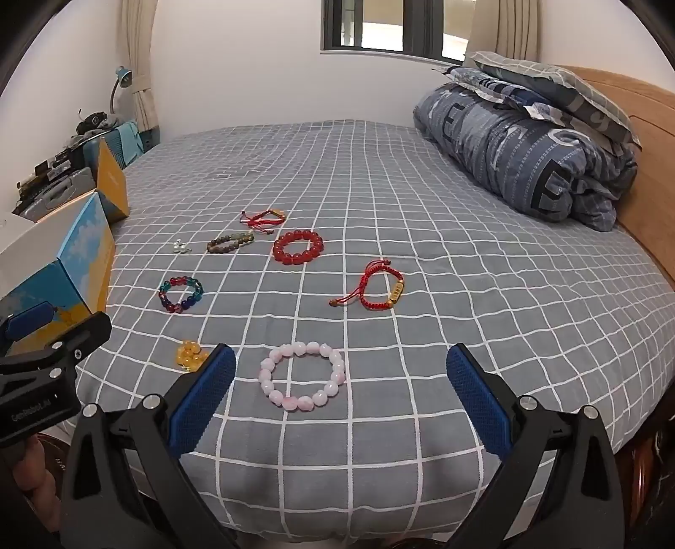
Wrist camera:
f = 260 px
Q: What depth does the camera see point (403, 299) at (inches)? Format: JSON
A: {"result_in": 11.1}
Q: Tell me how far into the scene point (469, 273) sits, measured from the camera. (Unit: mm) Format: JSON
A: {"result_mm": 320}
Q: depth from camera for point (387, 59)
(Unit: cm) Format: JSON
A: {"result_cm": 89.6}
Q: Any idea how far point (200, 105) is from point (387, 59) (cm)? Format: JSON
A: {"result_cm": 98.1}
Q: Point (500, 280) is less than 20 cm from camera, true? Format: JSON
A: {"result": false}
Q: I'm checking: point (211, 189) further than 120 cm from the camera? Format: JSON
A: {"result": false}
